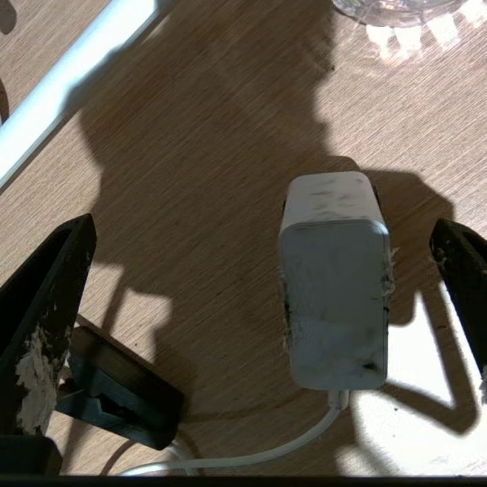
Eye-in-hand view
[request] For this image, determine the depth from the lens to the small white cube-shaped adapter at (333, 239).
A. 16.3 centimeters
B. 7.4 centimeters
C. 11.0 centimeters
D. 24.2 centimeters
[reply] C. 11.0 centimeters
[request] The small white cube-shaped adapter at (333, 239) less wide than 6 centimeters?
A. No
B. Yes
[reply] B. Yes
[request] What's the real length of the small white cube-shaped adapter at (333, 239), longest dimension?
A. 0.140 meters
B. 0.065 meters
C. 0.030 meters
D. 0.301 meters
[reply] B. 0.065 meters
